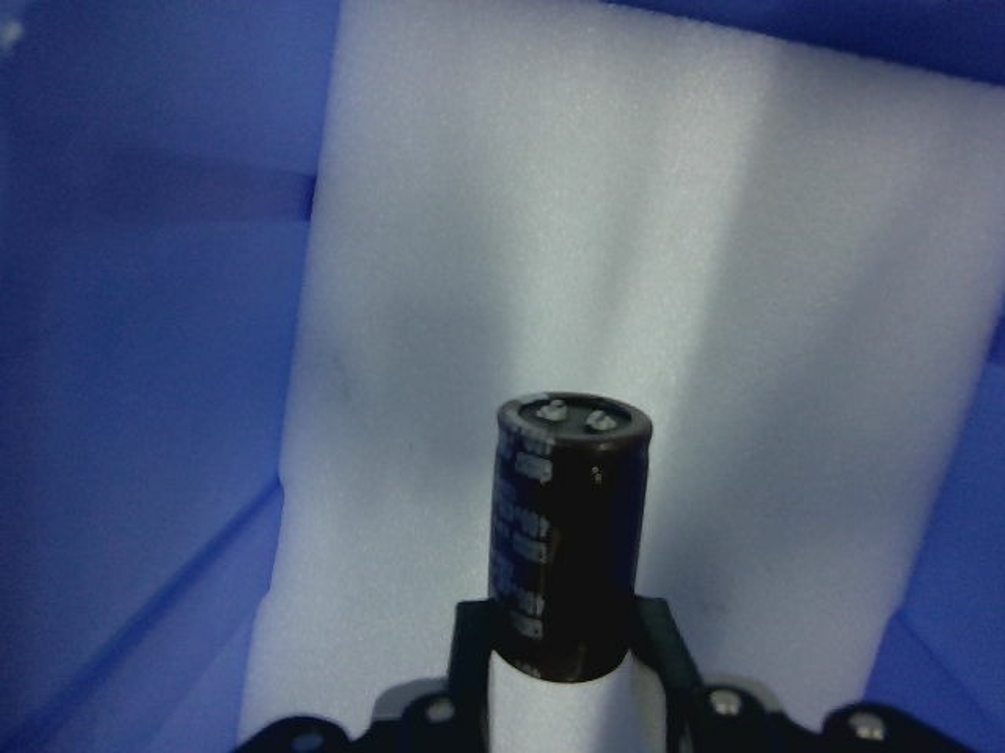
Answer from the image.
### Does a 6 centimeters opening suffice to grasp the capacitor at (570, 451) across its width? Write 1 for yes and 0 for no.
1

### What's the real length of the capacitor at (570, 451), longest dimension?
Around 5.8 centimeters

